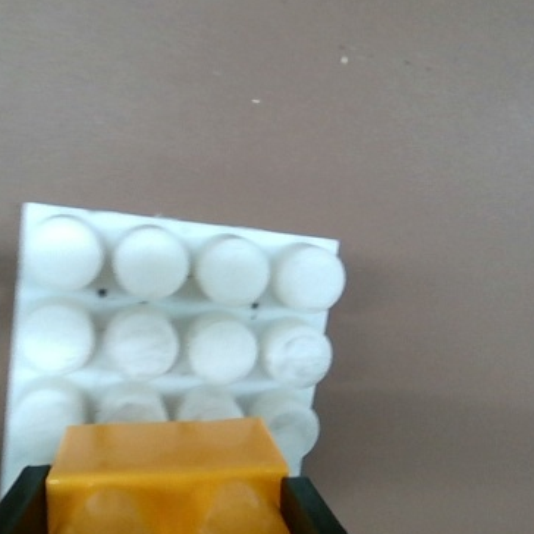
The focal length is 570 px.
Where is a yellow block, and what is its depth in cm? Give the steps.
Position in the image: (157, 503)
Edge pixels: (49, 525), (280, 516)
Size in pixels = sqrt((280 - 49)**2 + (525 - 516)**2) = 231 px
Real size ~ 5.7 cm
Depth = focal length * real size / size in pixels = 570 * 5.7 / 231 = 14.1 cm
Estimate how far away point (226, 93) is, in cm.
22.6
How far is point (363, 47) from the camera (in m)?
0.235
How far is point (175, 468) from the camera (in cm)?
14.3
